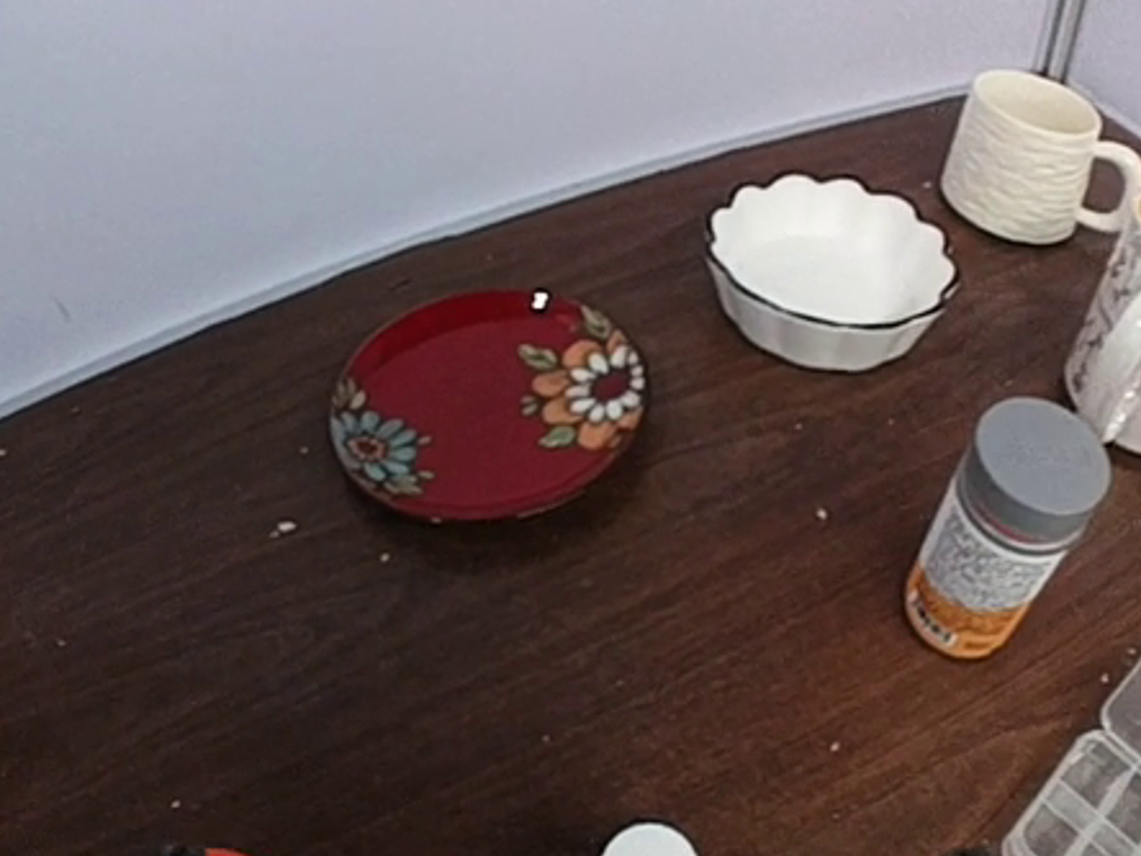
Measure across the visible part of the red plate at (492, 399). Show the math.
Actual size ≈ 15.6 cm
Edge pixels: (332, 404), (646, 404)
Size in the image = 646 − 332 = 314 px
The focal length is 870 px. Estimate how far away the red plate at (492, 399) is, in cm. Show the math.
Distance from the camera = focal length × actual size / size in the image = 870 × 15.6 / 314 = 43.2 cm
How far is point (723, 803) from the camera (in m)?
0.30
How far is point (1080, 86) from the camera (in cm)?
70.1
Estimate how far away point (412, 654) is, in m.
0.35
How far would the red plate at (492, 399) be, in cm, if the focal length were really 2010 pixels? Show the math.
Distance from the camera = focal length × actual size / size in the image = 2010 × 15.6 / 314 = 99.9 cm
